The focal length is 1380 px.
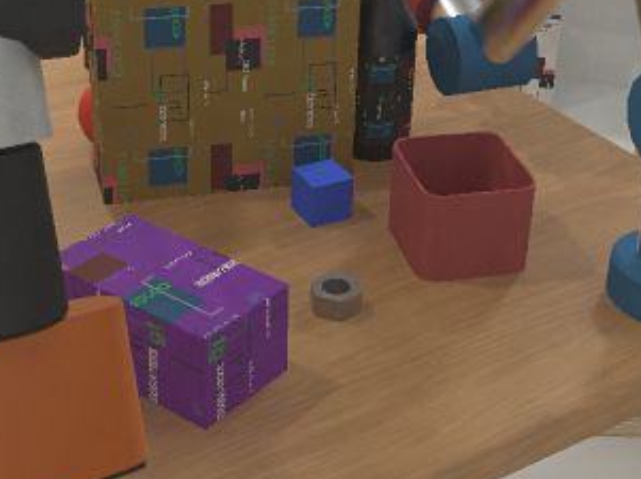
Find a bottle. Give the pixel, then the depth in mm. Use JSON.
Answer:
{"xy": [384, 64], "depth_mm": 1080}

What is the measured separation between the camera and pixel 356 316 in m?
0.932

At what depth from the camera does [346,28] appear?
1.026 m

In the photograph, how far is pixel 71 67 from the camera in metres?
1.262

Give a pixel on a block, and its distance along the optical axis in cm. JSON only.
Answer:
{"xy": [322, 192], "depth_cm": 101.8}

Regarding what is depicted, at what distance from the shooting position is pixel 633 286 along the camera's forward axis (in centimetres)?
92.5

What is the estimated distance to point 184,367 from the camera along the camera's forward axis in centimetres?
81.2

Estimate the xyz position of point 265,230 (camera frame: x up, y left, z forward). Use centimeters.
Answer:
(0.6, 4.1, 102.4)

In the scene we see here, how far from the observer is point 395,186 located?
39.54 inches

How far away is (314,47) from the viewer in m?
1.027

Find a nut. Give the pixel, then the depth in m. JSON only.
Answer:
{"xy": [335, 296], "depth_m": 0.920}

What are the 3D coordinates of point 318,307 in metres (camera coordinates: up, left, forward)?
(-0.045, 0.001, 0.924)

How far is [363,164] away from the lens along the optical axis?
111.8 cm
